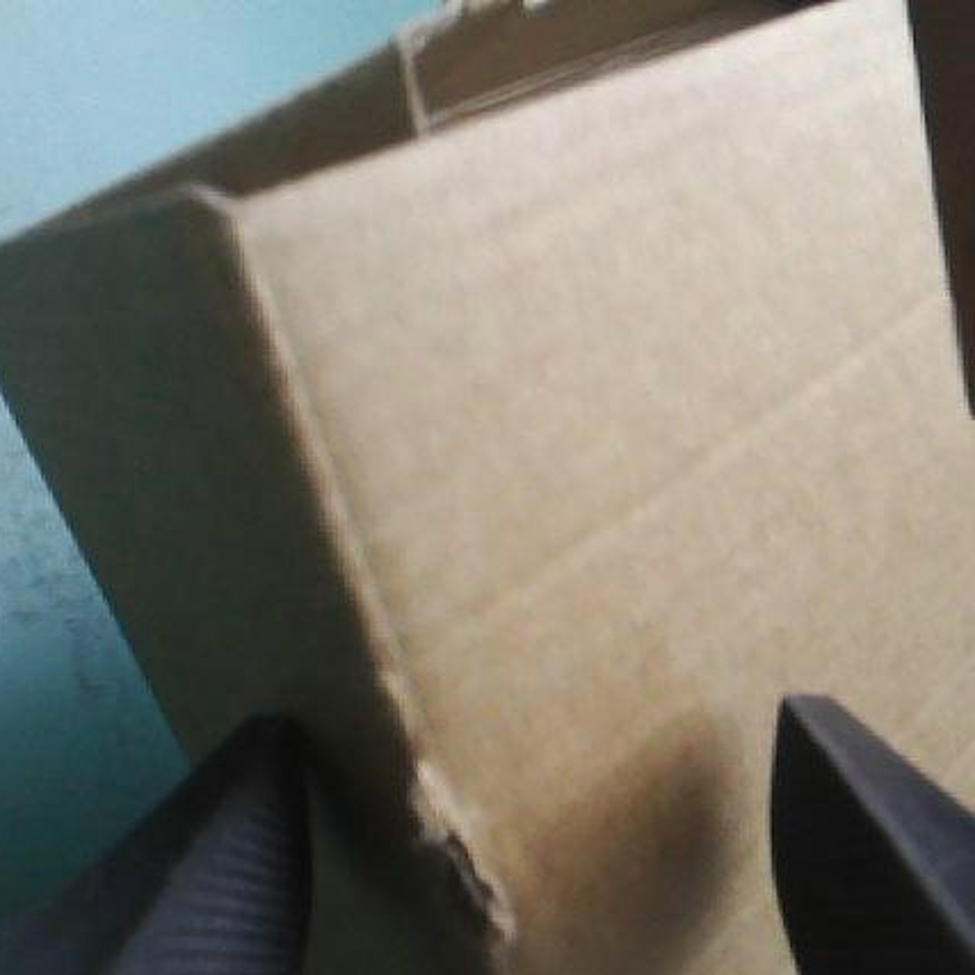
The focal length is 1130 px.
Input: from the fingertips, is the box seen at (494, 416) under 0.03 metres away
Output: No
